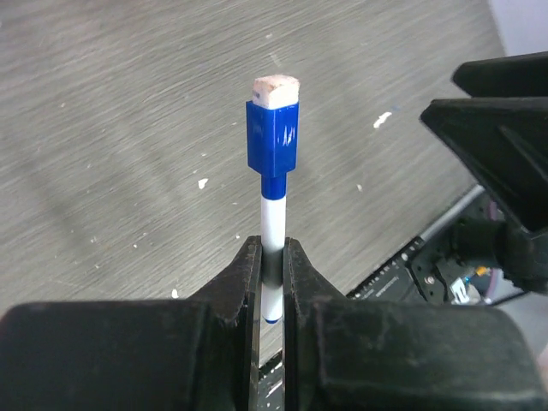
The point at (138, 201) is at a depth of 29.7 cm.
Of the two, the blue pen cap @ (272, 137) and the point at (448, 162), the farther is the point at (448, 162).
